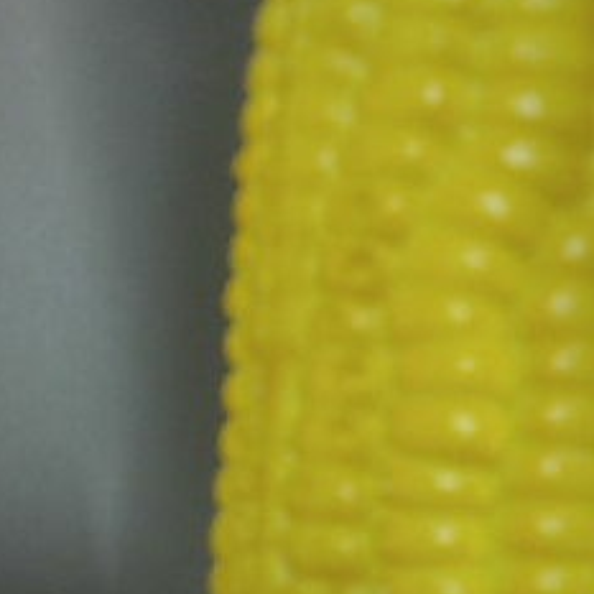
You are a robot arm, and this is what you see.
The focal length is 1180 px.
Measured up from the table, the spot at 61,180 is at 0.0 centimeters.
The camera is 14.1 centimeters above the table.
